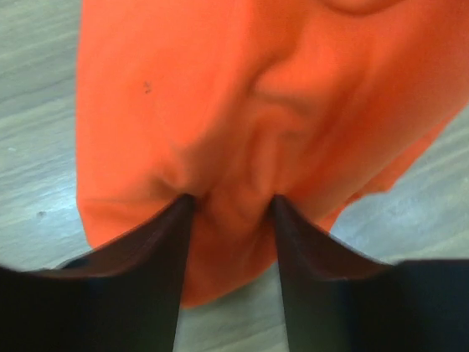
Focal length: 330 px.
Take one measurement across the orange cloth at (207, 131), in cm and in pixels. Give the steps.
Physical size ≈ 18.8 cm
Edges: (78, 131), (440, 131)
Size in the image = 440 − 78 = 362 px
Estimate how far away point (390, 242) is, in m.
0.18
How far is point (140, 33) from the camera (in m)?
0.15
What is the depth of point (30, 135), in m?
0.17
